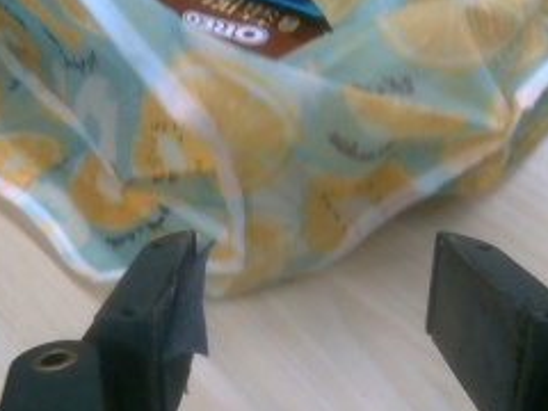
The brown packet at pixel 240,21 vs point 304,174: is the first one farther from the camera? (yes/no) Yes.
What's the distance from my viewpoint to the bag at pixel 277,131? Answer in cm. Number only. 17.5
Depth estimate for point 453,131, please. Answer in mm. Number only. 188
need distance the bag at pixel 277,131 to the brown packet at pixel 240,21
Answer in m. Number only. 0.077
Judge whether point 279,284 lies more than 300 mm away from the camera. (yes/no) No.
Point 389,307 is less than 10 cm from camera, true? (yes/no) No.
